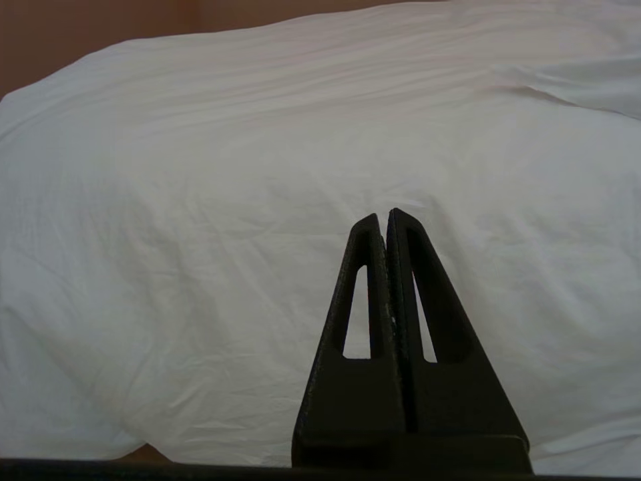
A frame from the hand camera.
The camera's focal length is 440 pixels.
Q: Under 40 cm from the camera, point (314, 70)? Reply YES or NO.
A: NO
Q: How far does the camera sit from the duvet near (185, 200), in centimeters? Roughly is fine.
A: That's 48 cm.
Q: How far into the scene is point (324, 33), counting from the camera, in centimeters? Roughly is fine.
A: The camera is 114 cm from point (324, 33).
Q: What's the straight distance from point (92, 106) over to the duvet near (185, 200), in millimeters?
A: That's roughly 287 mm.
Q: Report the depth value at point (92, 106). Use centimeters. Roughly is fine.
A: That's 65 cm.
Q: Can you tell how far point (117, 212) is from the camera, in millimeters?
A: Roughly 505 mm from the viewpoint.
